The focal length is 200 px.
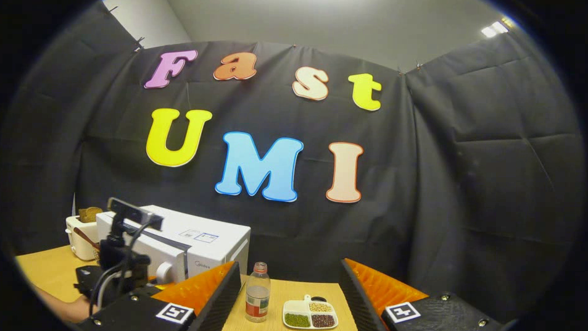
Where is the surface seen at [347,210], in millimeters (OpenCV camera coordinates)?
(235, 220, 831)

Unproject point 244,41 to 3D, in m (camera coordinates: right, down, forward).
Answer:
(-0.298, -0.889, 0.991)

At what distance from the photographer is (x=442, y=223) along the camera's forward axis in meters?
0.643

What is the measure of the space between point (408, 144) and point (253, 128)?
77.1cm

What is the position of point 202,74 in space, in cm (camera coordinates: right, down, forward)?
(-49.1, -57.5, 89.6)

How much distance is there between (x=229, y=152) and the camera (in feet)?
2.707

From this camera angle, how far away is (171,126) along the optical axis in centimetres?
81.4

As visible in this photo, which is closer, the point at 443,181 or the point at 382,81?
the point at 443,181

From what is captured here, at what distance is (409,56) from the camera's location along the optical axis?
1129 mm

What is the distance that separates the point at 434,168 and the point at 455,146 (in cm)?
16.6

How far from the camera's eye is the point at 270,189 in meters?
0.814

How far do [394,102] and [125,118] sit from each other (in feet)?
4.981

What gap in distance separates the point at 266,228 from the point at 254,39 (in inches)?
51.34

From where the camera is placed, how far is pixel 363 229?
81.7cm

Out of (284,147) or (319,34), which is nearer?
(284,147)

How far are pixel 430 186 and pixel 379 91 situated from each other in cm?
63.8

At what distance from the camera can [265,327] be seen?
0.340 metres

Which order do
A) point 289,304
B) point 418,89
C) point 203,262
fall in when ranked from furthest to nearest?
point 418,89, point 289,304, point 203,262

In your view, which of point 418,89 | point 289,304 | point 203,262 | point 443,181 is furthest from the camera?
point 418,89

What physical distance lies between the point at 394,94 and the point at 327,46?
557 mm

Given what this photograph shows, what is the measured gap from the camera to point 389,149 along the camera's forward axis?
0.912 meters

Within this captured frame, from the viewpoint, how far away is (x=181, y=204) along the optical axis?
2.495 feet
